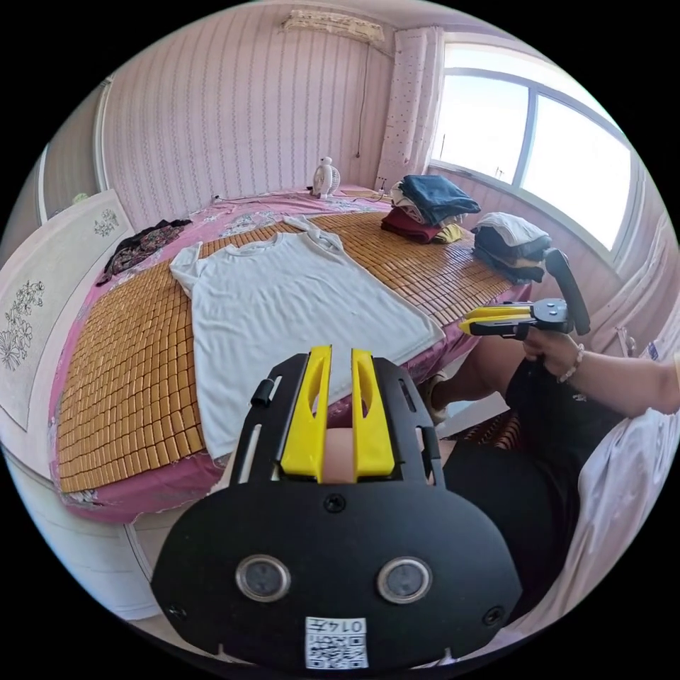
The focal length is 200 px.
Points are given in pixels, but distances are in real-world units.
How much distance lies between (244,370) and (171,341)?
1.013 feet

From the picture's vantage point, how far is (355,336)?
0.554 meters

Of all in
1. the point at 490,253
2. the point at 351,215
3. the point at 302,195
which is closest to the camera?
the point at 490,253

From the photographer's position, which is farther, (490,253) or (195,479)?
(490,253)

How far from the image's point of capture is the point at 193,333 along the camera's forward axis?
502 mm

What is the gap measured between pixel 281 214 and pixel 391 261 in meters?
1.019

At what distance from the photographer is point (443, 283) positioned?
763mm

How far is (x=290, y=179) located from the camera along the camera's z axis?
2.048m

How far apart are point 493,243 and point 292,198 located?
5.844 ft

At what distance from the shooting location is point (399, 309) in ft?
2.071

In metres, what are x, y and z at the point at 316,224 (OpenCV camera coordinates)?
(-0.154, -0.765, 1.107)

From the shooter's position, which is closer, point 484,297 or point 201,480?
point 201,480

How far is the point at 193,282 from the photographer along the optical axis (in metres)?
0.643

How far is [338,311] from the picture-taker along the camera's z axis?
2.009 ft

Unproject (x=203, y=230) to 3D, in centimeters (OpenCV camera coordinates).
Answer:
(-104.5, -88.1, 113.5)

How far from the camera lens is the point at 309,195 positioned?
1.704m

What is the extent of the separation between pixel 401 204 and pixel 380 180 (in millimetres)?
2132

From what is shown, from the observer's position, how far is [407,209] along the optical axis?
1.009m

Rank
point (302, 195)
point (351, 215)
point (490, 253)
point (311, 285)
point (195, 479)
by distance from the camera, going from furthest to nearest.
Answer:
point (302, 195)
point (351, 215)
point (490, 253)
point (311, 285)
point (195, 479)

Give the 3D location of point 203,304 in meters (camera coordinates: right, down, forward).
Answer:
(-0.483, -0.147, 0.591)

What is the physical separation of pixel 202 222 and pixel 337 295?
162.8 centimetres

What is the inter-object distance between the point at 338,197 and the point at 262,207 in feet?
2.477

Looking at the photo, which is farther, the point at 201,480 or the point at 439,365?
the point at 439,365
